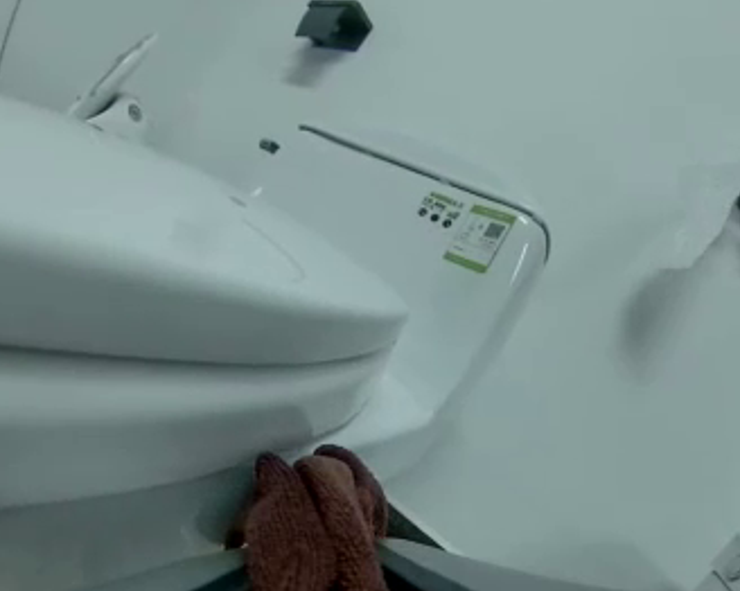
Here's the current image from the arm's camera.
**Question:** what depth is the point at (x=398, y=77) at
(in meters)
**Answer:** 0.842 m.

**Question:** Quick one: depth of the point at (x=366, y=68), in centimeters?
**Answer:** 88.1 cm.

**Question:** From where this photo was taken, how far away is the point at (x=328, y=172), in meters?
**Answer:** 0.445 m.

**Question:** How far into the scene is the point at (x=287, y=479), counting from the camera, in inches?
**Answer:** 3.5 in.

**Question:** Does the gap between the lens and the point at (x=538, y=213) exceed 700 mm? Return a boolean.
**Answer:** False

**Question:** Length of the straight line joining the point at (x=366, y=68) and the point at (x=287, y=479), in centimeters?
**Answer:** 103.9 cm.

